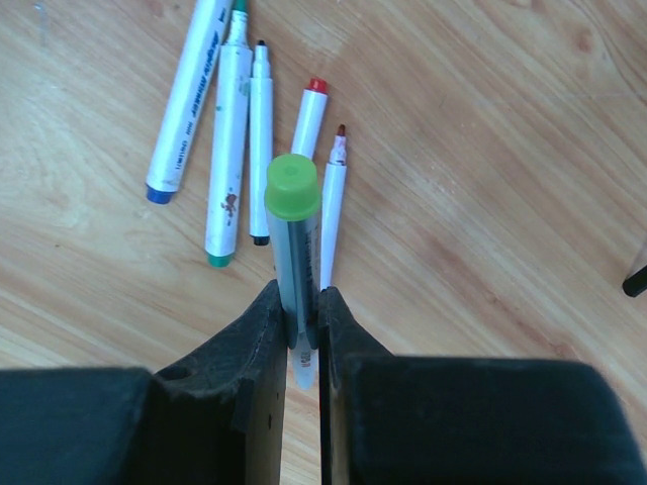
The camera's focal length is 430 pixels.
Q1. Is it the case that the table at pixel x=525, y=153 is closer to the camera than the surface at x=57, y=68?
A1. No

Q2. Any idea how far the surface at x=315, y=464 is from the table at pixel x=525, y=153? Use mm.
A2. 202 mm

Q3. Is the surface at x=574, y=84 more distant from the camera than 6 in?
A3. Yes

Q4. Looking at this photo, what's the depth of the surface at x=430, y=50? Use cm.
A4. 18.4 cm

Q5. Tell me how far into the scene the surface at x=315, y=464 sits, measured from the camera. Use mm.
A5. 249 mm

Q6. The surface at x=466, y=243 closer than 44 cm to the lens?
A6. Yes

